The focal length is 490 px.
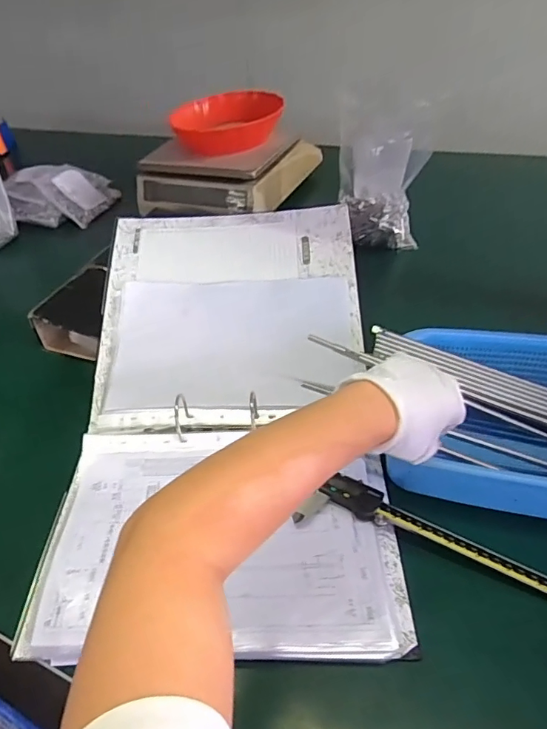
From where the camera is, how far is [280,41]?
66.15 inches

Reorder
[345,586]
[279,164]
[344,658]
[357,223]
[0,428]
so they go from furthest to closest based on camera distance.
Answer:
[279,164] → [357,223] → [0,428] → [345,586] → [344,658]

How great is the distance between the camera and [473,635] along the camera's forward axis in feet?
1.308

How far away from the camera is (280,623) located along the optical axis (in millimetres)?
378

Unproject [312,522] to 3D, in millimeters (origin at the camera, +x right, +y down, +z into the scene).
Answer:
(37, 151, 449)

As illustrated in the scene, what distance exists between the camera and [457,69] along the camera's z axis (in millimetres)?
1374

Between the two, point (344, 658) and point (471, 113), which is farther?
point (471, 113)

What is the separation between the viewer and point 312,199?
1221mm

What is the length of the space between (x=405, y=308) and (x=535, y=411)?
3.276 feet

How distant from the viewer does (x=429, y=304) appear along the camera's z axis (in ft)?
4.731

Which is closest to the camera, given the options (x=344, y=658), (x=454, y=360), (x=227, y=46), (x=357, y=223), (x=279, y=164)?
(x=344, y=658)

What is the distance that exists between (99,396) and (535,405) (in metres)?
0.499

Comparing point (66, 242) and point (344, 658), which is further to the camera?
point (66, 242)

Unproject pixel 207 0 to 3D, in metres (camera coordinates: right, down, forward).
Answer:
(-0.225, -1.132, 1.818)

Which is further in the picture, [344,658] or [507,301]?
[507,301]

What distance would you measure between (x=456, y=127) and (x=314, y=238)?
33.88 inches

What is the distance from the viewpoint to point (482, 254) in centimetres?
127.7

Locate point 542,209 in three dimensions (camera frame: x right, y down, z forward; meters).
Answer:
(0.538, -0.294, 1.122)

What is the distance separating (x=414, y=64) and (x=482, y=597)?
4.744 ft

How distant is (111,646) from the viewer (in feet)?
0.601

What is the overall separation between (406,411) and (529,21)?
114.1cm

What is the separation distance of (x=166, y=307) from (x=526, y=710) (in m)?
0.577

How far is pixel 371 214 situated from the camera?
847 millimetres
